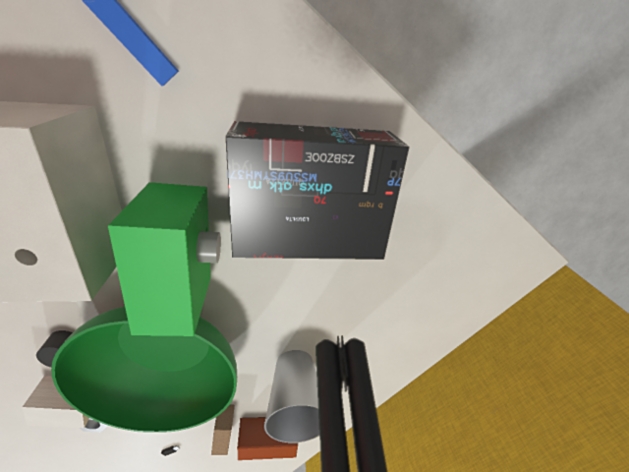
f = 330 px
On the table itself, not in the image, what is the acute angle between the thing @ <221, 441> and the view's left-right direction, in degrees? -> 78 degrees
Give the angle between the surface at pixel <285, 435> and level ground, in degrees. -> 81 degrees
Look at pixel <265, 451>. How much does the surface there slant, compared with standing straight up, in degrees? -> 88 degrees
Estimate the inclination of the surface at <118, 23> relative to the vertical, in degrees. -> 90 degrees
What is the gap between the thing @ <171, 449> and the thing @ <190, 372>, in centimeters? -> 13.3 cm
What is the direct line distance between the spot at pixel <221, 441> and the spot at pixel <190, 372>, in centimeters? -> 10.8 cm
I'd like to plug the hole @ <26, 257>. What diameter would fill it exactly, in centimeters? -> 1.3 cm
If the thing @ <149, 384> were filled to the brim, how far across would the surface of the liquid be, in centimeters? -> 15.9 cm
